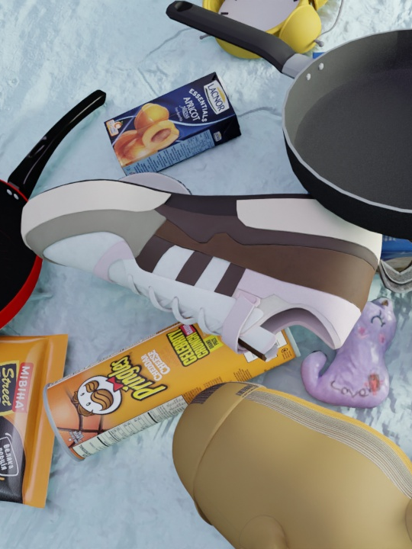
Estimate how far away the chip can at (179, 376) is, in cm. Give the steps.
Edges: (60, 439), (286, 331)
Real size across the view ≈ 22.2 cm
Size in pixels = √((286 - 60)² + (439 - 331)²) = 250 px
Focal length ≈ 700 px
Depth = focal length × real size / size in pixels = 700 × 22.2 / 250 = 62.2 cm
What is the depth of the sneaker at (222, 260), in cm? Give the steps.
Edges: (38, 194), (344, 341)
Real size across the view ≈ 27.1 cm
Size in pixels = √((344 - 38)² + (341 - 194)²) = 339 px
Depth = focal length × real size / size in pixels = 700 × 27.1 / 339 = 56.0 cm
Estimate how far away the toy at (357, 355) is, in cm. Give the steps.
Edges: (370, 301), (370, 408)
Real size across the view ≈ 9.3 cm
Size in pixels = 408 - 301 = 107 px
Depth = focal length × real size / size in pixels = 700 × 9.3 / 107 = 60.8 cm
